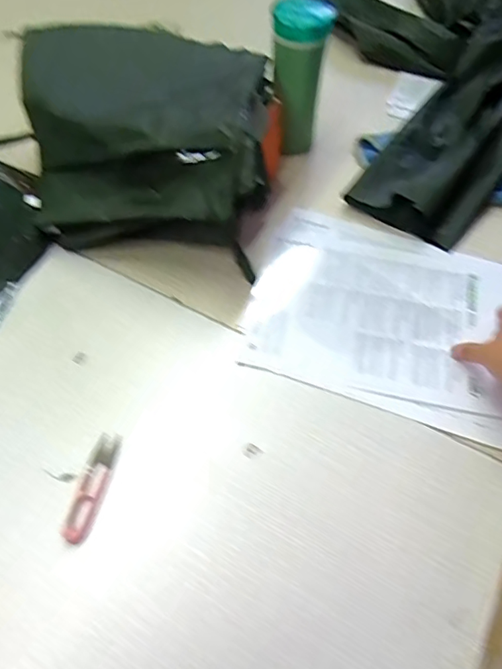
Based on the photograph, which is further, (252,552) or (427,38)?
(427,38)

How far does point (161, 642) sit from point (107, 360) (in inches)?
11.00

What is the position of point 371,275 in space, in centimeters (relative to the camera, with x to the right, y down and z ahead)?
(14.9, -7.2, 63.8)

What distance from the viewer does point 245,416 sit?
1.742 feet

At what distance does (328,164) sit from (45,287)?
43.3cm

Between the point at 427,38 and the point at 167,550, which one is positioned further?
the point at 427,38

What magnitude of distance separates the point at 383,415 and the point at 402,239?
0.860 feet

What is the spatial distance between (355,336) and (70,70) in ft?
1.569

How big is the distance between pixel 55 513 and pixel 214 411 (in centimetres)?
17.7

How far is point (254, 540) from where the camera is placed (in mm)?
463

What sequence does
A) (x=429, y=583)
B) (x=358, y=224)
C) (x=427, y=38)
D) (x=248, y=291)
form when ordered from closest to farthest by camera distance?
1. (x=429, y=583)
2. (x=248, y=291)
3. (x=358, y=224)
4. (x=427, y=38)

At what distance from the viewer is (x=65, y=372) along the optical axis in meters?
0.559

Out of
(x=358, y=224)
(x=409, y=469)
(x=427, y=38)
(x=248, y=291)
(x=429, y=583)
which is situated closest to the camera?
(x=429, y=583)

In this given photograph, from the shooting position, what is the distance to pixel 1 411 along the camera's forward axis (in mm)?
534

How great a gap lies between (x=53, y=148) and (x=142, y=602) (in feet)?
1.688

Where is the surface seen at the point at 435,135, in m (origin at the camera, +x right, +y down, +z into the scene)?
(0.278, -0.300, 0.777)

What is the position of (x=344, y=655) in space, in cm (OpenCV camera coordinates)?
(7.6, 26.1, 42.0)

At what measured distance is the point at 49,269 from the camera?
2.078 feet

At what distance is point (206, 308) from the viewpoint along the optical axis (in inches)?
23.88

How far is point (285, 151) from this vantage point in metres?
0.756

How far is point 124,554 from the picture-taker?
0.456 metres

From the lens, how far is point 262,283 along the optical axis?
625mm
